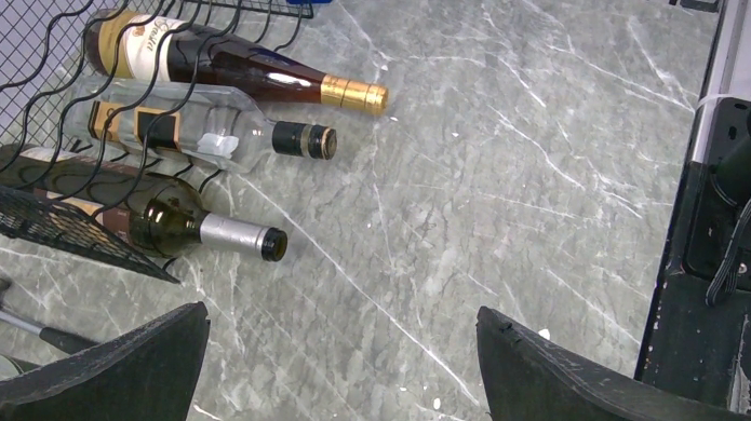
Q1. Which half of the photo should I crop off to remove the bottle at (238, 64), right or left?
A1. left

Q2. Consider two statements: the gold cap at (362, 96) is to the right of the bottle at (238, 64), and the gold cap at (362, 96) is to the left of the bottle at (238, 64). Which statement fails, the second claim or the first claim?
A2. the second claim

